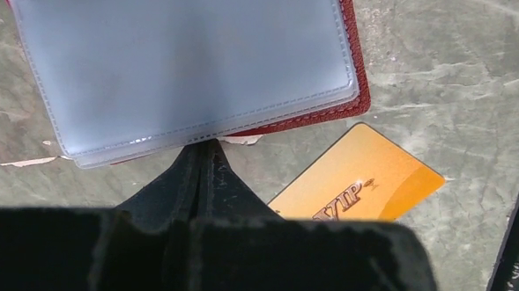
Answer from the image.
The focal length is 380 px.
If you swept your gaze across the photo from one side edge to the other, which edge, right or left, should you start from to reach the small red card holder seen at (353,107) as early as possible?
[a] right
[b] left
[a]
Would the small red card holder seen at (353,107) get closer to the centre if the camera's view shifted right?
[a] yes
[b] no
[a]
